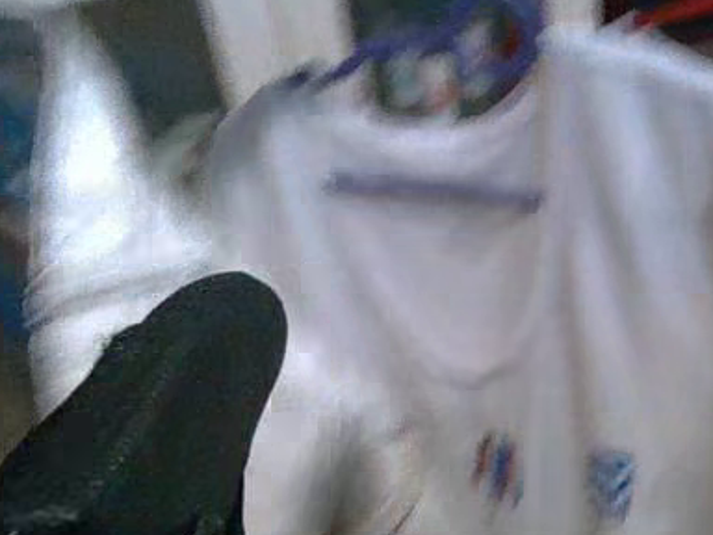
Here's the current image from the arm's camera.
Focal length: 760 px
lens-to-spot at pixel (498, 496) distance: 473 millimetres
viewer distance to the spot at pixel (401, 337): 456 millimetres
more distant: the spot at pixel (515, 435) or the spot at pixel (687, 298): the spot at pixel (515, 435)
